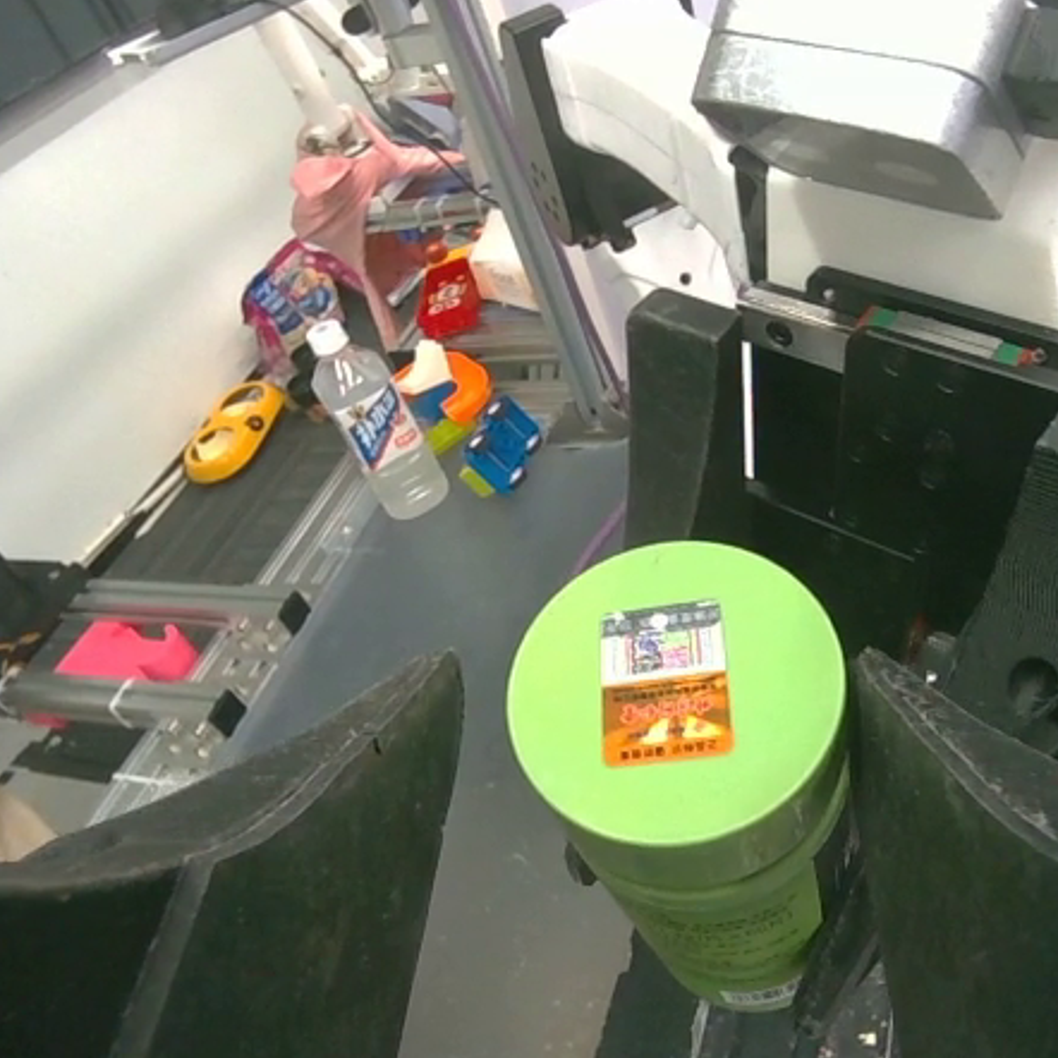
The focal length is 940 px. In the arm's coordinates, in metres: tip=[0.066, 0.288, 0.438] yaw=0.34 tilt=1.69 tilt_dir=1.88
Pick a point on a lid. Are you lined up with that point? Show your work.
Lid: at (688, 776)
Going straight down, the gripper lands at: (650, 670)
Offset right in the image ≈ 0.007 m
Offset up in the image ≈ -0.025 m
Image right, in the arm's axes = (cos(yaw), sin(yaw)) = (cos(0.34), sin(0.34)) = (0.943, 0.333)
Image up, in the arm's axes = (-sin(yaw), cos(yaw)) = (-0.333, 0.943)
Move = offset right × image right + offset up × image up = 0.007 × (0.943, 0.333) + (-0.025) × (-0.333, 0.943) = (0.015, -0.021) m
Target = tip + move = (0.066, 0.288) + (0.015, -0.021) = (0.081, 0.267) m
Distance to move = √(0.015² + (-0.021)²) = 0.026 m
Lined up (within 0.02 m)? 0.026 ≥ 0.02, so no
